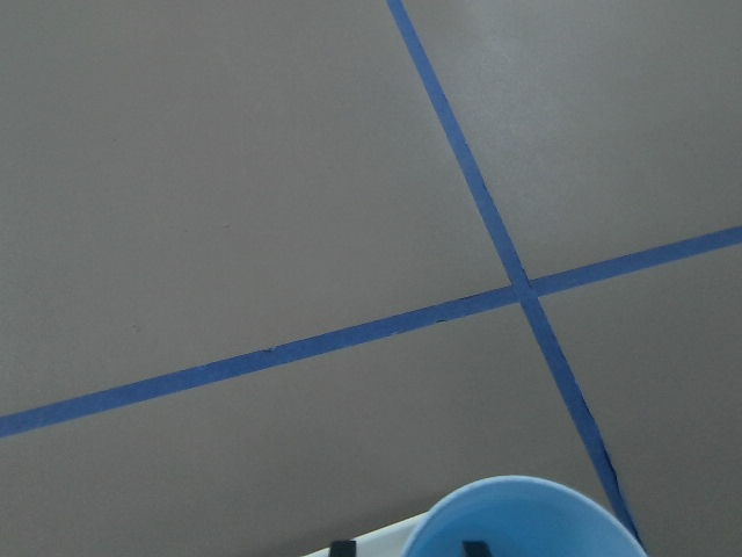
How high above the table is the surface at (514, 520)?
3.2 cm

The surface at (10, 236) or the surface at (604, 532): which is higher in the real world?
the surface at (604, 532)

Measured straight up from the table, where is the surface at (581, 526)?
4.2 cm

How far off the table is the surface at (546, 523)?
3.7 cm

